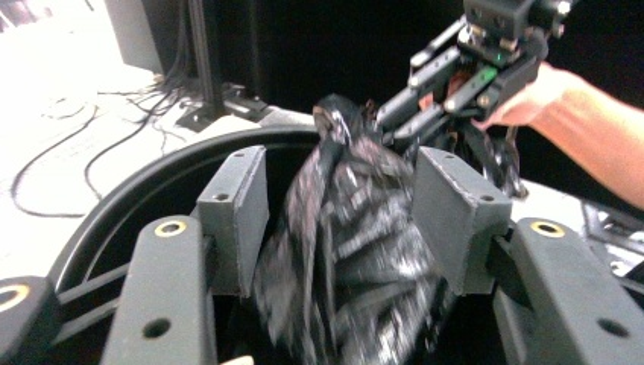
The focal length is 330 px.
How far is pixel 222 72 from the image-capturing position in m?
1.836

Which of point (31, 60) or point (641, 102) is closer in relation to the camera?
point (641, 102)

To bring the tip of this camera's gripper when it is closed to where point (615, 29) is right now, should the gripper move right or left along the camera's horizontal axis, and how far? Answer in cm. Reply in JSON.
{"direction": "right", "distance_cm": 87.6}

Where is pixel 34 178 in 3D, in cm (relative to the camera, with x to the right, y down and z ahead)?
(-123.9, -1.5, 140.7)

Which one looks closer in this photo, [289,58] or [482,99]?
[482,99]

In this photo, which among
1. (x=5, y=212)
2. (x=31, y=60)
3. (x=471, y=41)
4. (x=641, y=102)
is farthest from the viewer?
(x=31, y=60)

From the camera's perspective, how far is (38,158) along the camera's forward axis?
4.912 ft

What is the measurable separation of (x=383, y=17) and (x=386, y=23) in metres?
0.026

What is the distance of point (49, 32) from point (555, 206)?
320.7 cm

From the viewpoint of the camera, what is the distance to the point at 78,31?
236.1 cm

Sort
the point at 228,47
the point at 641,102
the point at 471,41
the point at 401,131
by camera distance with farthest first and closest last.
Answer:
1. the point at 228,47
2. the point at 641,102
3. the point at 471,41
4. the point at 401,131

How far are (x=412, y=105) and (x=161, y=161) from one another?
0.187 metres

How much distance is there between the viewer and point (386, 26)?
4.339ft

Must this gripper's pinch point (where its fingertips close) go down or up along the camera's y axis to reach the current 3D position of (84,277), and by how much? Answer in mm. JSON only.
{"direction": "down", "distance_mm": 52}

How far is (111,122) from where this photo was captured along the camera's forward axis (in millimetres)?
1758

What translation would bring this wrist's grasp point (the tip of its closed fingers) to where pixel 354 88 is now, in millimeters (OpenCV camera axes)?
(150, -434, 1443)

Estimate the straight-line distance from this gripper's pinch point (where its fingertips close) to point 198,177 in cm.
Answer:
16.0

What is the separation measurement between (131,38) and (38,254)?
124.5 centimetres

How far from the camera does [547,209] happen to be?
158.1 centimetres

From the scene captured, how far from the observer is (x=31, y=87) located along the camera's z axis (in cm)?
191.6

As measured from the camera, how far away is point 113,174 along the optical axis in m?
1.479

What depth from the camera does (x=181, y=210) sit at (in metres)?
0.236

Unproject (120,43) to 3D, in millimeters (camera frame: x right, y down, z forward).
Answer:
(-1174, -811, 1910)

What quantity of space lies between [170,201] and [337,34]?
1393 mm

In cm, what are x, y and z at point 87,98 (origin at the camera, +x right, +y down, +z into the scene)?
(-135.0, -48.4, 188.1)

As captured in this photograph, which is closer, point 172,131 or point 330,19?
point 330,19
